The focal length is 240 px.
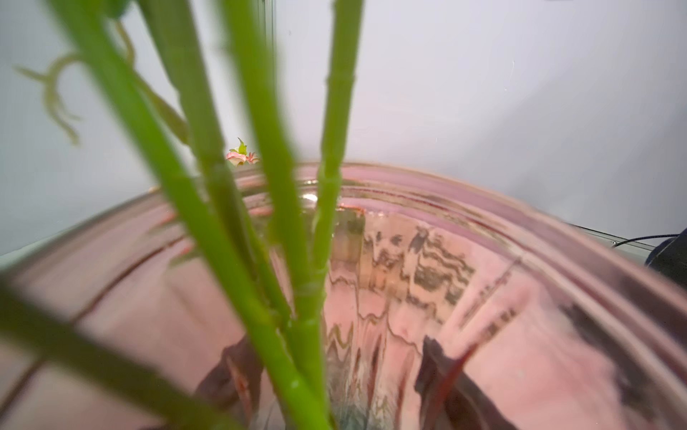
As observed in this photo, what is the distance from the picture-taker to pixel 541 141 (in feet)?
1.742

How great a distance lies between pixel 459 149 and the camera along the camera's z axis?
605mm

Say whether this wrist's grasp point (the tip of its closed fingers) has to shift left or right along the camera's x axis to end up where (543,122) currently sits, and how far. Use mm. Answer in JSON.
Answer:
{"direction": "right", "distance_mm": 436}

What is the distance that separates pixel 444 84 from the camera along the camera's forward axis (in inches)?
22.03

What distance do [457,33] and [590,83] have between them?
0.270 metres

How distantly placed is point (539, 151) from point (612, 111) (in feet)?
0.405

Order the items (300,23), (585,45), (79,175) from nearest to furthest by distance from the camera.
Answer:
(79,175), (585,45), (300,23)

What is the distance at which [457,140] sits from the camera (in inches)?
23.52

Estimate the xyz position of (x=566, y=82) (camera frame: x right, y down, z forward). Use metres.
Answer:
(0.450, -0.242, 0.477)

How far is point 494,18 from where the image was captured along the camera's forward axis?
481 millimetres

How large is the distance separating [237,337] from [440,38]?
63.8 cm

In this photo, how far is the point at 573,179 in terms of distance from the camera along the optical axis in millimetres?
536

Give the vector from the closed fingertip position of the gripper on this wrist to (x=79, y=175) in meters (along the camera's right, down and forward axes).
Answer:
(-0.422, -0.106, 0.291)

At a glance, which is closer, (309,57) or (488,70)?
(488,70)

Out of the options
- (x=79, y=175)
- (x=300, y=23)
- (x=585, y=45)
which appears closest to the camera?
(x=79, y=175)

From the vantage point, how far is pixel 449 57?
1.755ft

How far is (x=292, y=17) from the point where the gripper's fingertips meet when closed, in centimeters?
77.4

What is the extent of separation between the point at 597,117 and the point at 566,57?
130 mm

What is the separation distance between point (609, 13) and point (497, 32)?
6.67 inches

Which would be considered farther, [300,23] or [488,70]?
[300,23]

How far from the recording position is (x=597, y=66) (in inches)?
17.76

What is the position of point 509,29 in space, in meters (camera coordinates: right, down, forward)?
(0.336, -0.342, 0.479)

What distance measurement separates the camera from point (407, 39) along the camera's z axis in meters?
0.551

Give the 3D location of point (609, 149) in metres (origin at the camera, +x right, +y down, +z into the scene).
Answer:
(0.552, -0.119, 0.492)

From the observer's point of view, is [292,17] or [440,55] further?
[292,17]

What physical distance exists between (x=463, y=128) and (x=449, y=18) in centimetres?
21.9
